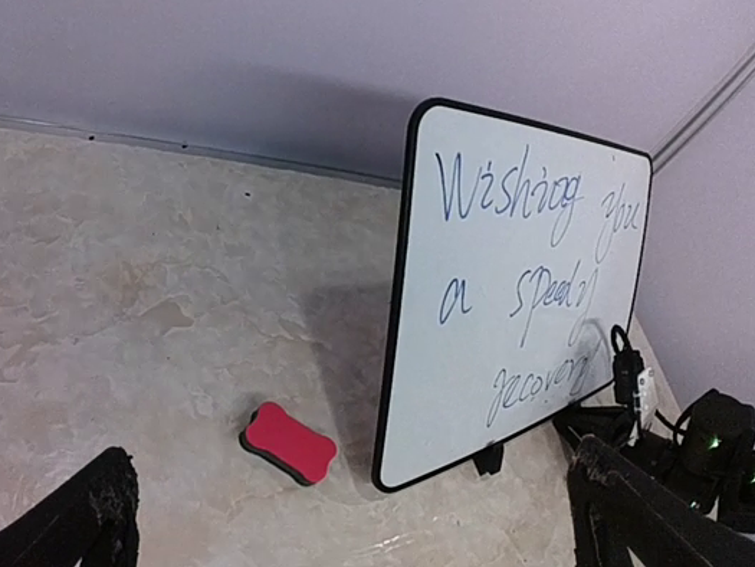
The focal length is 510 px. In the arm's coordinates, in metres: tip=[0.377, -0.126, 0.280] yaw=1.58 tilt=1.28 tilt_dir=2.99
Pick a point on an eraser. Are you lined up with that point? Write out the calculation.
Eraser: pixel (275, 436)
Going straight down, the gripper lands at: (153, 565)
Error right in the picture: about 0.073 m
Error up in the picture: about 0.108 m
Picture right, in the arm's axes = (cos(yaw), sin(yaw)) = (cos(1.58), sin(1.58)) = (-0.009, 1.000)
Picture up, in the arm's axes = (-sin(yaw), cos(yaw)) = (-1.000, -0.009)
Move = error right * picture right + error up * picture up = 0.073 * (-0.009, 1.000) + 0.108 * (-1.000, -0.009) = (-0.109, 0.072) m
Goal = tip + move = (0.377, -0.126) + (-0.109, 0.072) = (0.268, -0.054) m
Distance to move = sqrt((-0.109)^2 + 0.072^2) = 0.131 m
Lined up (within 0.02 m)? 0.131 >= 0.02, so no
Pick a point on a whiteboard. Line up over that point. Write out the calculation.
Whiteboard: pixel (521, 232)
Going straight down, the gripper lands at: (153, 565)
Error right in the picture: about 0.215 m
Error up in the picture: about 0.248 m
Picture right, in the arm's axes = (cos(yaw), sin(yaw)) = (cos(1.58), sin(1.58)) = (-0.009, 1.000)
Picture up, in the arm's axes = (-sin(yaw), cos(yaw)) = (-1.000, -0.009)
Move = error right * picture right + error up * picture up = 0.215 * (-0.009, 1.000) + 0.248 * (-1.000, -0.009) = (-0.250, 0.213) m
Goal = tip + move = (0.377, -0.126) + (-0.250, 0.213) = (0.127, 0.087) m
Distance to move = sqrt((-0.250)^2 + 0.213^2) = 0.328 m
Lined up to begin with (within 0.02 m)? 0.328 >= 0.02, so no
